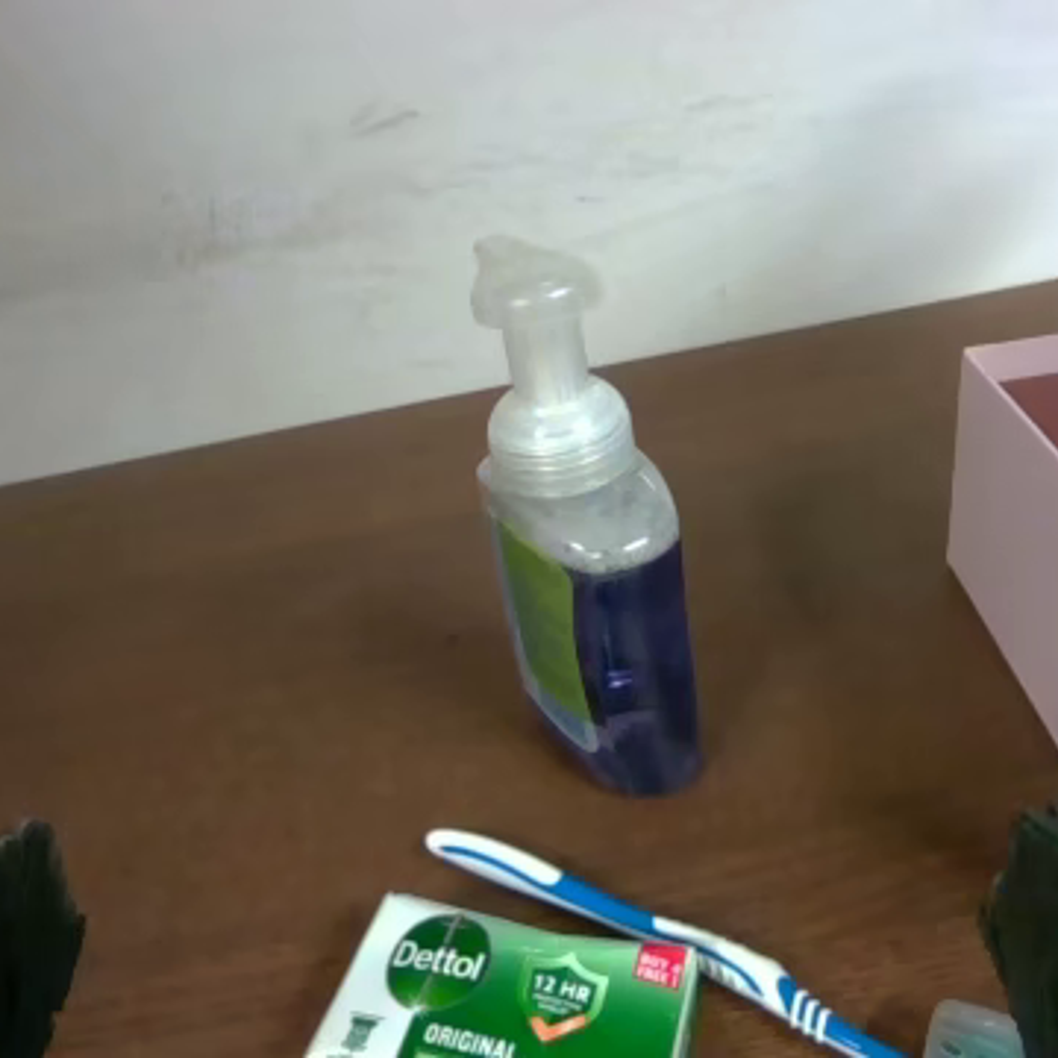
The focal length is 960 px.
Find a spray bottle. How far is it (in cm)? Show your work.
Location: (580, 504)
Edges: (494, 532), (669, 496)
Span in pixels = √((669 - 494)² + (532 - 496)²) = 179 px
Actual span ≈ 5.1 cm
Distance = focal length · actual span / span in pixels = 960 · 5.1 / 179 = 27.4 cm
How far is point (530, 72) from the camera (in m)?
0.532
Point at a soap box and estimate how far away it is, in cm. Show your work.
Location: (468, 985)
Edges: (348, 975), (697, 975)
Span in pixels = 697 - 348 = 349 px
Actual span ≈ 8.8 cm
Distance = focal length · actual span / span in pixels = 960 · 8.8 / 349 = 24.2 cm
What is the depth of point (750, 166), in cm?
56.8
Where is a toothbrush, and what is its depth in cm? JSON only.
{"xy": [474, 853], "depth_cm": 29.6}
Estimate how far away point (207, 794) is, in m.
0.356
